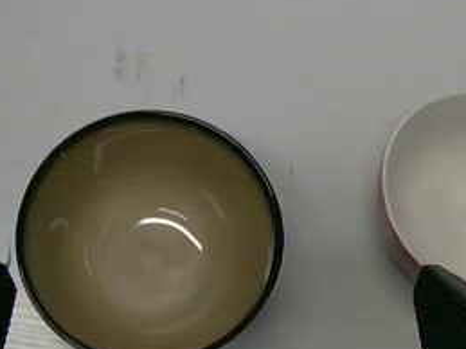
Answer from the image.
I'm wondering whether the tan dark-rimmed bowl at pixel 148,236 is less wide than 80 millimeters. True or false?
false
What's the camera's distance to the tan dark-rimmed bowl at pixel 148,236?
roughly 0.378 meters
